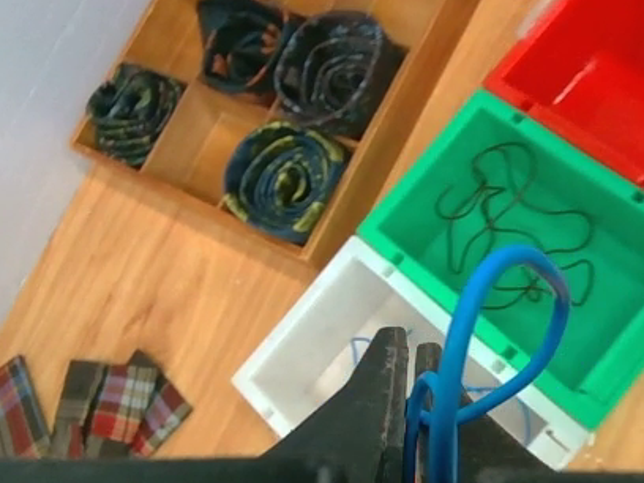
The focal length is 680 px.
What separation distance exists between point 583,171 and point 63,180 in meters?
0.456

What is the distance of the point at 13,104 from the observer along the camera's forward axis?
1.894 ft

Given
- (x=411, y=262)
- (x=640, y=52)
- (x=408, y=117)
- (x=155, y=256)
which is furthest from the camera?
(x=155, y=256)

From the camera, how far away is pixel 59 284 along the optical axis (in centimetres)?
62.4

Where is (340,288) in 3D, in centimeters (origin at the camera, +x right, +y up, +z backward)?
(1.3, -2.9, -43.2)

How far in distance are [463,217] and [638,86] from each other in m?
0.154

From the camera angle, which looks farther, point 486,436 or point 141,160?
point 141,160

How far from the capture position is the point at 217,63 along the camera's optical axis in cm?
54.8

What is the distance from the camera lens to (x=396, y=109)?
1.621ft

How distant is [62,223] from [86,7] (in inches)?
7.39

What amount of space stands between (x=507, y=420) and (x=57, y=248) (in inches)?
16.75

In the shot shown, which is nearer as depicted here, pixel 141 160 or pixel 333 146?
pixel 333 146

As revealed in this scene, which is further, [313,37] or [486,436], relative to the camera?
[313,37]

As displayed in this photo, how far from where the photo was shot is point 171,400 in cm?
53.5

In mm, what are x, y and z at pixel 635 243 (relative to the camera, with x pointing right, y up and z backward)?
(196, -1, -405)

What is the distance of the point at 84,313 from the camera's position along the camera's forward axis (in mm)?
603

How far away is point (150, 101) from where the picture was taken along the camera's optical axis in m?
0.553

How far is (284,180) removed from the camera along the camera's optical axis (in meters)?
0.512

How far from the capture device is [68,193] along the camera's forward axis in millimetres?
645

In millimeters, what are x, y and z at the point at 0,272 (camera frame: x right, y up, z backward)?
(-271, -27, -621)

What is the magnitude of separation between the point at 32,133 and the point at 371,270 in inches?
12.97

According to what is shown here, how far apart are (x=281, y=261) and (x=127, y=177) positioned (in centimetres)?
15.2

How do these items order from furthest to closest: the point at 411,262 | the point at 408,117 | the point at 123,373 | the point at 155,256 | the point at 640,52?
the point at 155,256
the point at 123,373
the point at 408,117
the point at 640,52
the point at 411,262
